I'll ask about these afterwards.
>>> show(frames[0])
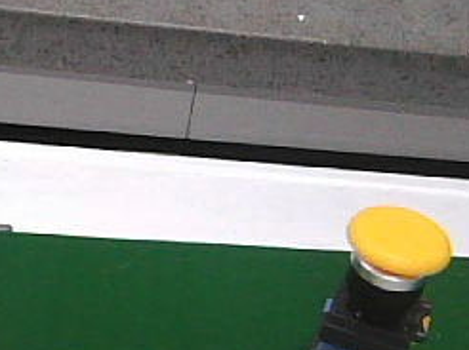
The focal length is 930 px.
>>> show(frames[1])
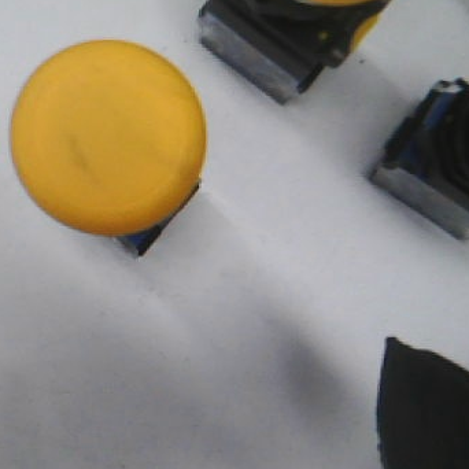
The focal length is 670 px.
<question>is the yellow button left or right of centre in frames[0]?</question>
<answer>right</answer>
